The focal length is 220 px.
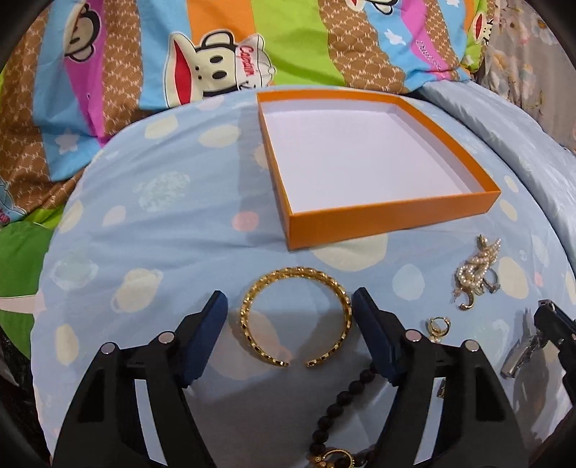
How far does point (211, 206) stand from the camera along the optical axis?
0.16 meters

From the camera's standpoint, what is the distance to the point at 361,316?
0.10 m

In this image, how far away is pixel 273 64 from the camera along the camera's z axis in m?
0.34

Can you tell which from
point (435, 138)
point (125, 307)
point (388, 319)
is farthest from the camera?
point (435, 138)

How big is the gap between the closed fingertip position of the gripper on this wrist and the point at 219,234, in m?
0.06

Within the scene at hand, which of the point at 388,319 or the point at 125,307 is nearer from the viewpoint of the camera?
the point at 388,319

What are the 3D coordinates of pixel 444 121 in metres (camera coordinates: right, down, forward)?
(0.282, -0.203, 0.287)

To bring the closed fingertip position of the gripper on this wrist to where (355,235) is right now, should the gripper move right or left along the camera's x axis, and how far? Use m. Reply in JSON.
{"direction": "right", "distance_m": 0.043}

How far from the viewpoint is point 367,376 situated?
0.09 meters

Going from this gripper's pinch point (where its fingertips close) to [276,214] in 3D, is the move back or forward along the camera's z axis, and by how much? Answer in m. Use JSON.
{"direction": "forward", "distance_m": 0.024}

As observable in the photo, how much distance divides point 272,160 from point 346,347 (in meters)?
0.13

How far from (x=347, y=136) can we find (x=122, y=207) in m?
0.24

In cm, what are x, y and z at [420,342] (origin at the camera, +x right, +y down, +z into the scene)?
(5.0, 4.1, 6.5)

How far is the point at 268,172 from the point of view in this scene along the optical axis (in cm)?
18.1

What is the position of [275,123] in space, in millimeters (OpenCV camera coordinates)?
(-14, -126, 230)

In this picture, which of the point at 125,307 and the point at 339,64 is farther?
the point at 339,64

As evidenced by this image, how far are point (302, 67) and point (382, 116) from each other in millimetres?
214

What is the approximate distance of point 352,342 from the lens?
4.11 inches

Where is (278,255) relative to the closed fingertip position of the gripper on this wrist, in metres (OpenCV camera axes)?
(-0.005, -0.021, 0.005)

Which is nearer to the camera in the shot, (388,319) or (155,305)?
(388,319)

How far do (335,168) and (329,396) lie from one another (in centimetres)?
17.0

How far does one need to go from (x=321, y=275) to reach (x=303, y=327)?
0.103 ft

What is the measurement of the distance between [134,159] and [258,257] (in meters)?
0.20

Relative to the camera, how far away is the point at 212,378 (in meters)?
0.09

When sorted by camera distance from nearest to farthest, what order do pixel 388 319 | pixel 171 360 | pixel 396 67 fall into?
pixel 171 360
pixel 388 319
pixel 396 67

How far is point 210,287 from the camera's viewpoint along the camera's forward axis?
4.85 inches

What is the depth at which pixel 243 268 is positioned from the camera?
0.13 m
